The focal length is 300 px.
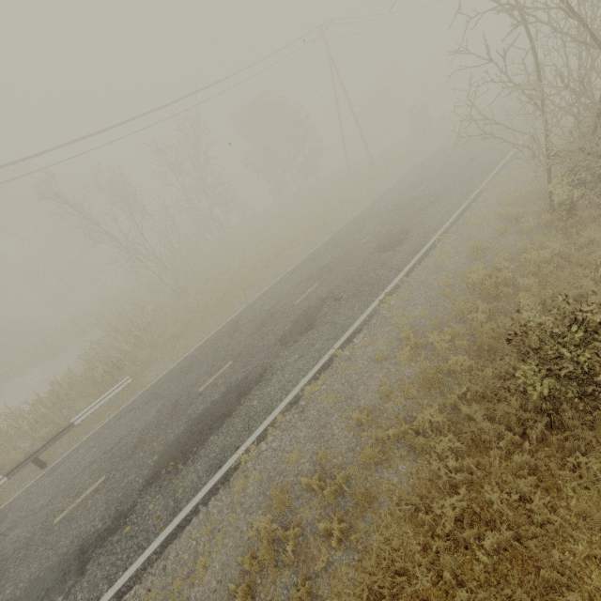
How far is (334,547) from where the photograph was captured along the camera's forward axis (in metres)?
5.32

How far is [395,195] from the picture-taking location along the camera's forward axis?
1889 centimetres

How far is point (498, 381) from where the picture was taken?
662cm

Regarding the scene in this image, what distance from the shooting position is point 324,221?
20922 mm

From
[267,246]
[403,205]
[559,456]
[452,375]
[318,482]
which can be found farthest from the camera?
[267,246]

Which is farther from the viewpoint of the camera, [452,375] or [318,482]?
[452,375]

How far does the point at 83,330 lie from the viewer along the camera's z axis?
27.7 m

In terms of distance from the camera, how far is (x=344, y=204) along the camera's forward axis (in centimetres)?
2297

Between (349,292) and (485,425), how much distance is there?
6867 mm

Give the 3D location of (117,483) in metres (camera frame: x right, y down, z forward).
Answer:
(-5.31, 5.31, 8.73)

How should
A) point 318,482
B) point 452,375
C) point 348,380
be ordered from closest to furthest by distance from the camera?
point 318,482, point 452,375, point 348,380

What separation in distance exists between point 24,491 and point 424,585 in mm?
13463

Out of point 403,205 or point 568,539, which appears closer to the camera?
point 568,539

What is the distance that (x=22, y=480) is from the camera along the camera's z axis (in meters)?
11.8

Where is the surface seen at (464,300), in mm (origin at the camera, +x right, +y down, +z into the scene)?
(4844, 14, 8883)

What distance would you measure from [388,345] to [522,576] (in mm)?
5284

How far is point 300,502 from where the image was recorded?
6.20 meters

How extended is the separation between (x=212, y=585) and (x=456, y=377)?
6.53 meters

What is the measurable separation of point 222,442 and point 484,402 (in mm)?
6594

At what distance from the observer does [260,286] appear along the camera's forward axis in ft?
56.7

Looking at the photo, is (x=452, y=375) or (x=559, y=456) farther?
(x=452, y=375)
